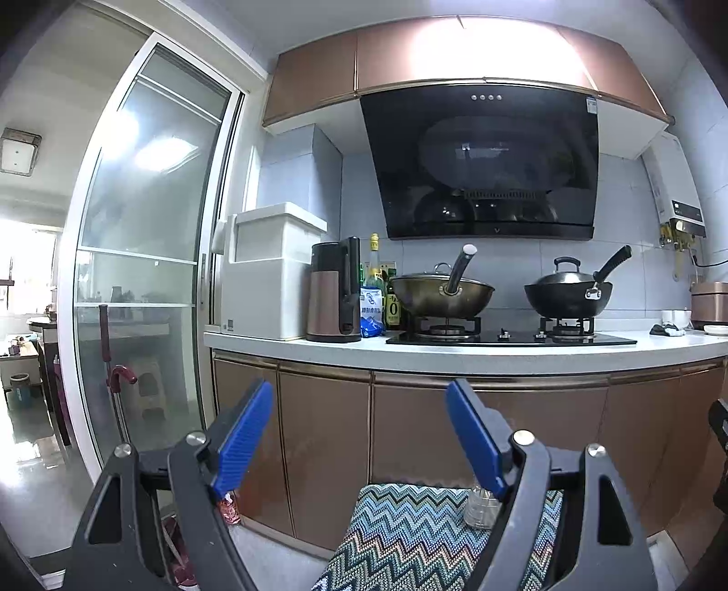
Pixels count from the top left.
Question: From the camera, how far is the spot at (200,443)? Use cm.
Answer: I'd estimate 7.3 cm.

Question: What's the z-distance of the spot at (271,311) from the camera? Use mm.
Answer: It's about 706 mm away.

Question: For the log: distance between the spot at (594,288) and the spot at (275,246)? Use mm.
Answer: Just about 890 mm.

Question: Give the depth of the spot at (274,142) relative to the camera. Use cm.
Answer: It's 102.5 cm away.

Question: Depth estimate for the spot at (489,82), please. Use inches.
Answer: 25.0 in, roughly.

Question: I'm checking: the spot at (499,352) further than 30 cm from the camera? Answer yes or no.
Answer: yes

